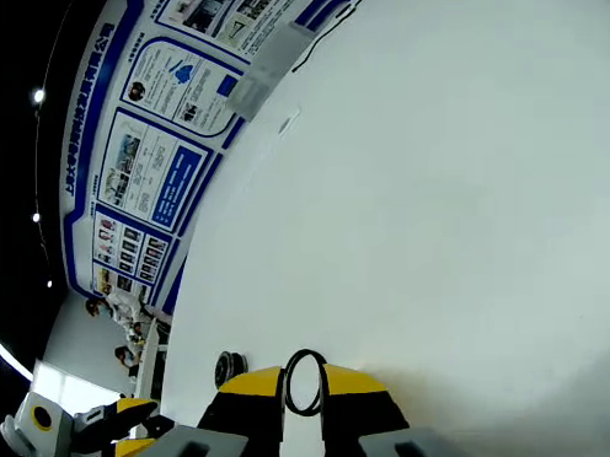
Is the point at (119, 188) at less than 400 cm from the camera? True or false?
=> true
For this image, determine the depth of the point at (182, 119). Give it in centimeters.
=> 195.8 cm
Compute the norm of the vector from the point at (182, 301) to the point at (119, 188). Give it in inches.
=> 91.9 in
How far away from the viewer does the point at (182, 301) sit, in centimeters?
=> 67.9 cm
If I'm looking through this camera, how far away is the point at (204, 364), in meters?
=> 0.318 m
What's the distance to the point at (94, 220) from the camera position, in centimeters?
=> 240.2 cm
